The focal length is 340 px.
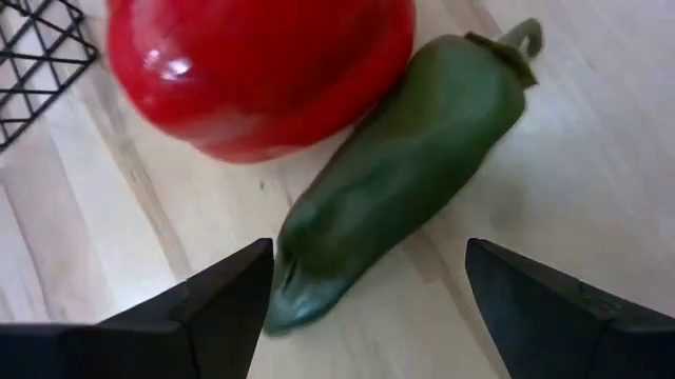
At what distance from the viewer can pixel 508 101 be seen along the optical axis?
0.294 ft

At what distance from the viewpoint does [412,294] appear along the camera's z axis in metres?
0.128

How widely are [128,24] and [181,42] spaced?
16 mm

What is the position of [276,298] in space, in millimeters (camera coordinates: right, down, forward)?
(-22, 36, 115)

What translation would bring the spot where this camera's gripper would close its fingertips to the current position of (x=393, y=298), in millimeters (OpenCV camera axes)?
(10, 21, 21)

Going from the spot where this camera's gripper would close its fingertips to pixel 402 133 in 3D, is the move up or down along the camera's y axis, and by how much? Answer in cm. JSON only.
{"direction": "up", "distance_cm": 3.6}

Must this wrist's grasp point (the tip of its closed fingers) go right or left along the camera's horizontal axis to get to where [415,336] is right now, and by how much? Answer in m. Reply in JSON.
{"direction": "right", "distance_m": 0.018}

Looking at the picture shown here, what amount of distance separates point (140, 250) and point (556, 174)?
189 mm

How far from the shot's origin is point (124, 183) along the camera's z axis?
0.179 m

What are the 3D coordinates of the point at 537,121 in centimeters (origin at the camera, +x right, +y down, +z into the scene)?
(6.5, -2.4, 11.3)

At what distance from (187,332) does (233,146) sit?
6.0 centimetres

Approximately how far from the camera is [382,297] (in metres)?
0.132

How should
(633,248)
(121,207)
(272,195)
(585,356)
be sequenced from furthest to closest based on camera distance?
(121,207) → (272,195) → (633,248) → (585,356)

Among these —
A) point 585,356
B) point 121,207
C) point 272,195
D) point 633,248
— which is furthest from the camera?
point 121,207

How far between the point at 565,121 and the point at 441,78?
0.159ft

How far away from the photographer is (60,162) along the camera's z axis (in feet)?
0.647

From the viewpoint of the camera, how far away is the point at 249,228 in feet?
0.500

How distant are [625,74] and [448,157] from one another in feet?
0.213

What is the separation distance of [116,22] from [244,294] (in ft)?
0.241

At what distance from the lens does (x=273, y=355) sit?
0.149 m

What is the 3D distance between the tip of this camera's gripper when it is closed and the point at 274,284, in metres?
0.036

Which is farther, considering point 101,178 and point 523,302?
point 101,178

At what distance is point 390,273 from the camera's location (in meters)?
0.131

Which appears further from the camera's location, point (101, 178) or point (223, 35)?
point (101, 178)

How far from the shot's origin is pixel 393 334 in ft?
0.428

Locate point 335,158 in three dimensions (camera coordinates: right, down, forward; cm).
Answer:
(-0.1, -1.1, 11.0)

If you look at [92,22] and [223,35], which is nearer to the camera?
[223,35]
